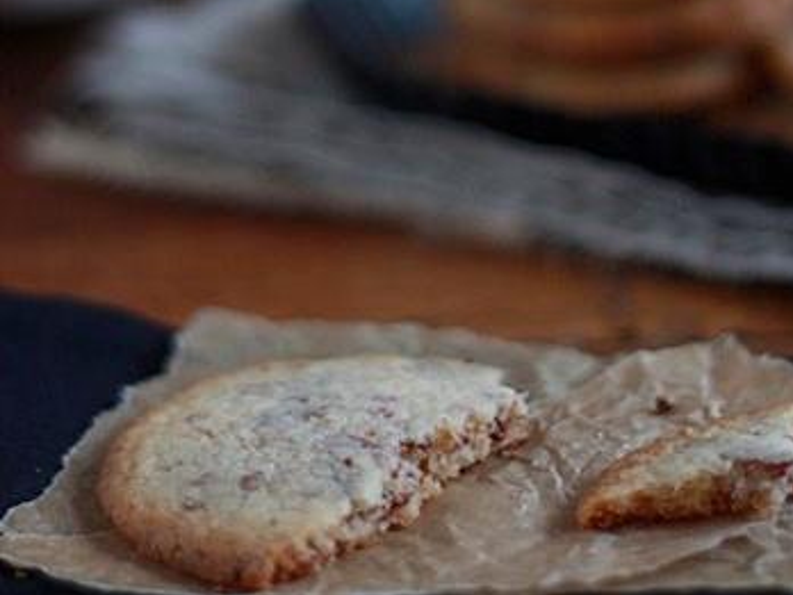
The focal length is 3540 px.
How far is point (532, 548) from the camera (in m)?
0.556
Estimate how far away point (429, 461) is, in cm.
57.6
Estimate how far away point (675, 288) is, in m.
0.685
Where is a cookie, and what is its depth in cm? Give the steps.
Location: (299, 461)
Edges: (108, 511), (522, 402)
Size in pixels = sqrt((522 - 108)^2 + (511 - 402)^2) = 428 px
Actual size: about 7.0 cm
Depth = focal length * actual size / size in pixels = 3540 * 7.0 / 428 = 57.9 cm
